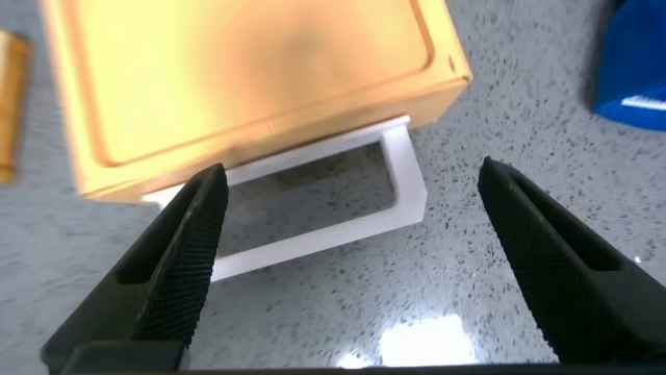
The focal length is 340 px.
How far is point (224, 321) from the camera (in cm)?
22.6
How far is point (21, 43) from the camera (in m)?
0.25
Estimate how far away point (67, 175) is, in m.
0.25
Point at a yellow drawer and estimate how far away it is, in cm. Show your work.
Location: (250, 89)
Edge pixels: (60, 101), (453, 101)
Apparent span = 453 - 60 = 393 px
Physical span ≈ 20.4 cm
Depth = focal length · physical span / apparent span = 340 · 20.4 / 393 = 17.6 cm
